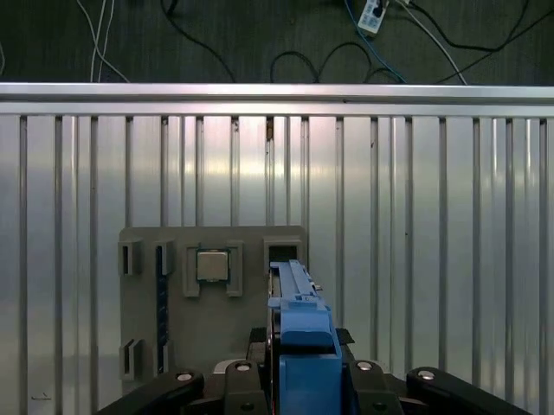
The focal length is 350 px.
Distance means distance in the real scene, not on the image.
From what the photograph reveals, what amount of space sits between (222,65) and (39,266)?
40.89 inches

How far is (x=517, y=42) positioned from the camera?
1271 mm

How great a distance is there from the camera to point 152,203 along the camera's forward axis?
0.390 metres

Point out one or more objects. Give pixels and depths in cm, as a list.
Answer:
- holder plate (234, 319): 38.2 cm
- disk (299, 347): 11.7 cm

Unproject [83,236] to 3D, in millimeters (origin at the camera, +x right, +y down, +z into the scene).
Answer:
(-218, 28, 388)

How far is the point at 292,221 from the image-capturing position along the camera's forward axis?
1.283 feet

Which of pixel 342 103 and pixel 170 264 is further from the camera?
pixel 342 103

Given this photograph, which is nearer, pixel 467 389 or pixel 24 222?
pixel 467 389

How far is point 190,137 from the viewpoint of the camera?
15.39 inches

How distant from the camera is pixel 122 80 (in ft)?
4.045

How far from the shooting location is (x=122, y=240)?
1.206 ft

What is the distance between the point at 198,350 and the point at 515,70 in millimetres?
1493

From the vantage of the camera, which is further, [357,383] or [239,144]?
[239,144]

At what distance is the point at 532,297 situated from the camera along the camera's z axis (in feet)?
1.309

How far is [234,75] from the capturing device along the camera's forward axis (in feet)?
4.061

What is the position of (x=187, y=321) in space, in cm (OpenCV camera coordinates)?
(-9.7, 12.2, 38.1)

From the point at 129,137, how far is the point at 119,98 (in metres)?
0.046

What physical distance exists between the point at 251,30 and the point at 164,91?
39.15 inches
